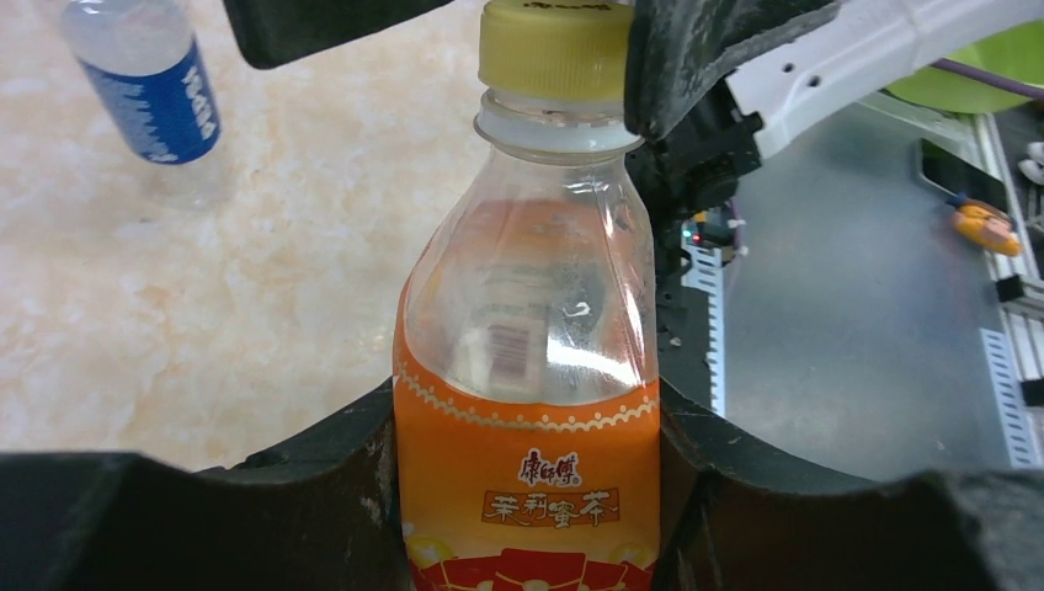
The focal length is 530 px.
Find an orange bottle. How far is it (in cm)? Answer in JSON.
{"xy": [527, 387], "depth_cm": 8.9}
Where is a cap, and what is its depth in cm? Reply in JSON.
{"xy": [553, 43], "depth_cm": 8.0}
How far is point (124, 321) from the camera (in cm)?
34.5
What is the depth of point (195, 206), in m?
0.385
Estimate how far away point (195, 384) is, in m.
0.345
